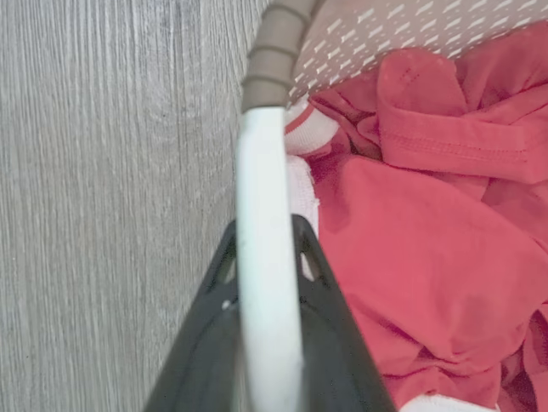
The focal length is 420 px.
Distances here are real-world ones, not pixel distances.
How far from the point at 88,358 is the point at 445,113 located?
0.226m

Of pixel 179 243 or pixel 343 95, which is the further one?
pixel 179 243

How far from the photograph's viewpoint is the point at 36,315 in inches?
8.70

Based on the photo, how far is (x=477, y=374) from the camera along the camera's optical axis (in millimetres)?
213

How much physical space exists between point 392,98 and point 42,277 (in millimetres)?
203

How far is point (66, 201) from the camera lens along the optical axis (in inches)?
8.81

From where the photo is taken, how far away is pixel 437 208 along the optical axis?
0.198m

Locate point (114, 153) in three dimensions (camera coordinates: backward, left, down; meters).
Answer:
(-0.229, 0.089, -0.029)

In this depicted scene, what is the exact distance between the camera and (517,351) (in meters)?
0.232

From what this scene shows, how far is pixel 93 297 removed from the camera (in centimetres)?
22.7

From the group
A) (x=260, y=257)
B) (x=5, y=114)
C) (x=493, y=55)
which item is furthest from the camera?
(x=5, y=114)

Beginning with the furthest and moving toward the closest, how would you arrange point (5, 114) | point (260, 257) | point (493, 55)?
1. point (5, 114)
2. point (493, 55)
3. point (260, 257)

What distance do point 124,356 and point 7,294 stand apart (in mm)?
69

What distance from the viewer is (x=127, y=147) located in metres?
0.231

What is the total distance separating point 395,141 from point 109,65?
6.38 inches

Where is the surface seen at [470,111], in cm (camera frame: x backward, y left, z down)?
(-20.1, -9.8, -4.7)

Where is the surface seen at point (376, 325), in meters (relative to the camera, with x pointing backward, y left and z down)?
(-0.193, -0.047, 0.055)

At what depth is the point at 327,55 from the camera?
17.0cm

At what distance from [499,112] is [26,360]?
10.67 inches

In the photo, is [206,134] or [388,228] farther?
[206,134]

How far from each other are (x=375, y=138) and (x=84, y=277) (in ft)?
0.558

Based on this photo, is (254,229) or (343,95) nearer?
(254,229)

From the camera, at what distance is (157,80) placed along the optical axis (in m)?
0.234
